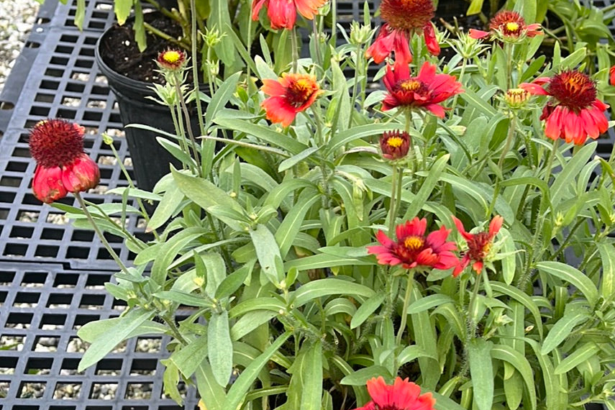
Of the two, the black plastic nursery pot at 140,114 and the dark red flower center at 406,6, which is closest to the camera?
The dark red flower center
